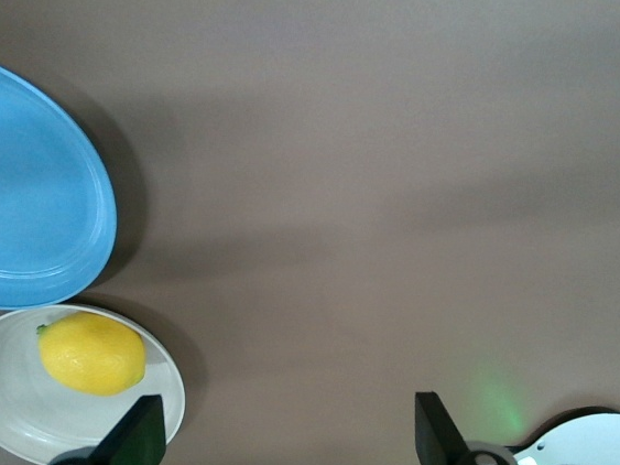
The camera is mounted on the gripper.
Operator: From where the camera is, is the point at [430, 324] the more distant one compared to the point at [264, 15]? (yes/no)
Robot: yes
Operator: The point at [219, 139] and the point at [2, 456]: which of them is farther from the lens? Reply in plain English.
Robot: Looking at the point at [219, 139] and the point at [2, 456], the one further back is the point at [2, 456].
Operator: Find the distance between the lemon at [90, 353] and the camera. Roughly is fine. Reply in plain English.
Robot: The depth of the lemon at [90, 353] is 34 cm.
